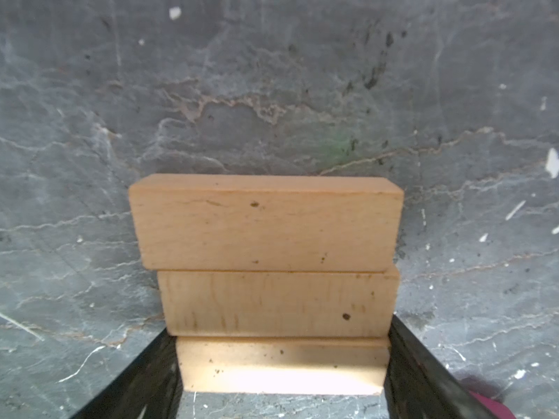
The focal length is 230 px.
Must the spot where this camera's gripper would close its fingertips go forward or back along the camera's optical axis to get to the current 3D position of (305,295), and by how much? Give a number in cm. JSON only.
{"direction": "back", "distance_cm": 2.1}

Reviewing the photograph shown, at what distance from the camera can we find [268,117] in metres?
0.070

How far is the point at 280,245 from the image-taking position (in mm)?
69

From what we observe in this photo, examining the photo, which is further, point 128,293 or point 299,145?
point 128,293

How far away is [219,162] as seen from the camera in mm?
75

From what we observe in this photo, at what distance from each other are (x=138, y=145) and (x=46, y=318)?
0.082 m

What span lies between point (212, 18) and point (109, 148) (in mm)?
48

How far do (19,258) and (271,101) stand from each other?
4.18 inches

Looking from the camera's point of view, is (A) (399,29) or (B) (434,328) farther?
(B) (434,328)

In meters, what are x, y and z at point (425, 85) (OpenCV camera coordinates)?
(0.043, -0.034, 0.066)

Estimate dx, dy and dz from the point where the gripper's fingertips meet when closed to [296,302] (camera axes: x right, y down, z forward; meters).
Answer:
(0.004, -0.019, -0.020)

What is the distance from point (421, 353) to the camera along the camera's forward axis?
70mm

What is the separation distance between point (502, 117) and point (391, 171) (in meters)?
0.036

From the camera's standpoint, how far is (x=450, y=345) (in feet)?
0.338

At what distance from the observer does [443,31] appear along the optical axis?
0.061 meters

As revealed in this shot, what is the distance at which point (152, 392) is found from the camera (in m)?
0.077

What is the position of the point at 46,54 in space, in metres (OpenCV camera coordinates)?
(-0.065, -0.040, 0.065)

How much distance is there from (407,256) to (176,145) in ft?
0.289

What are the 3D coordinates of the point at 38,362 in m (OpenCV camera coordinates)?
(-0.105, 0.062, 0.108)

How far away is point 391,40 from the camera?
0.062m

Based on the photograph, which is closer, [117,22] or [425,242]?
[117,22]

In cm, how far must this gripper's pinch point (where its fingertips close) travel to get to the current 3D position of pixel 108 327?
7.2

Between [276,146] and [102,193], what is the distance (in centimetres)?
6.0

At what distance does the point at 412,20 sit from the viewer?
2.38 inches

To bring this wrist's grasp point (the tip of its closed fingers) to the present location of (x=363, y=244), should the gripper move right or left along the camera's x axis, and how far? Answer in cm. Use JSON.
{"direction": "right", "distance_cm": 2.3}
